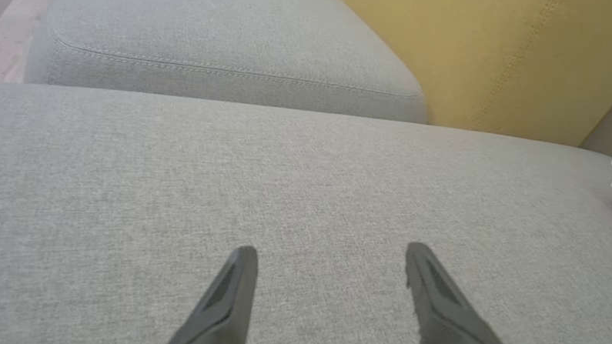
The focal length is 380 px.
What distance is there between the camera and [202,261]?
0.18 metres

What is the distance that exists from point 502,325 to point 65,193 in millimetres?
246

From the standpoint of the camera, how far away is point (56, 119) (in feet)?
0.86

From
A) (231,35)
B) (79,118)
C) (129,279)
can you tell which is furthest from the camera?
(231,35)

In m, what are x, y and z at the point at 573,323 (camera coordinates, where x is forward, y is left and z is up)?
(0.209, -0.165, -0.093)

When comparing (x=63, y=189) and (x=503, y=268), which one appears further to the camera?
(x=503, y=268)

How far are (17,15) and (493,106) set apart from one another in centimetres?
134.9

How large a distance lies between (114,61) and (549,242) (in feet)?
1.54

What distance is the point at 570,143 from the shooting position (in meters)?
0.69

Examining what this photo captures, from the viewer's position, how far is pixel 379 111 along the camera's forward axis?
0.58 meters

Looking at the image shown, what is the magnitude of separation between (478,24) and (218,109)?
18.46 inches

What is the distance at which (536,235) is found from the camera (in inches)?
10.78

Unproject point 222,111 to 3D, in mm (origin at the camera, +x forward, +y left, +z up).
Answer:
(336, 71, 51)

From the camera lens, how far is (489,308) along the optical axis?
202mm

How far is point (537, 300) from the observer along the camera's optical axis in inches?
8.53

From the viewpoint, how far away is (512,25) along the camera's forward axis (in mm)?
550

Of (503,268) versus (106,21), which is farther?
(106,21)

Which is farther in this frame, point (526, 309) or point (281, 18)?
point (281, 18)

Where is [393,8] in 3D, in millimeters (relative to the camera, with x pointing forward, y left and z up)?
(815, -183, 337)

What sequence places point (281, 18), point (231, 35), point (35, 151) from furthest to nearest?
point (281, 18)
point (231, 35)
point (35, 151)

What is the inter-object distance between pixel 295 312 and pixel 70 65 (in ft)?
1.34

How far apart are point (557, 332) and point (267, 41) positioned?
47.7 centimetres

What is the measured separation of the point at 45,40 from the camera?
459mm
